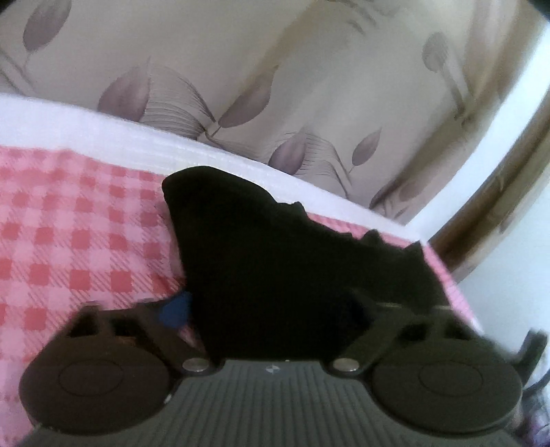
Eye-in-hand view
Q: What is the depth value of point (104, 269), in centimeters?
A: about 12.3 centimetres
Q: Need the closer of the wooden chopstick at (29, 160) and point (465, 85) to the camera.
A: This image doesn't seem to have a wooden chopstick in it.
Q: What's the distance to point (143, 279) from the camera position, in centimeters?
A: about 13.6 centimetres
Q: Does this frame include the pink checked cloth? Answer yes or no.
A: yes
